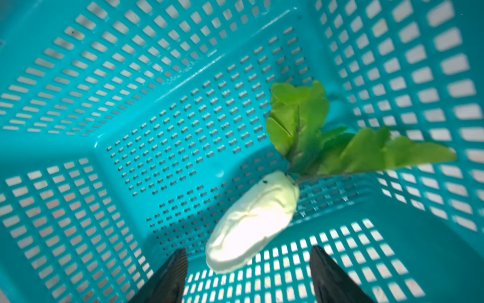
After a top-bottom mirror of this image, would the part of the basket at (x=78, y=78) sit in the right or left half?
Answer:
Left
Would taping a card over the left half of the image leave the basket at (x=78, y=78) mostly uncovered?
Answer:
No
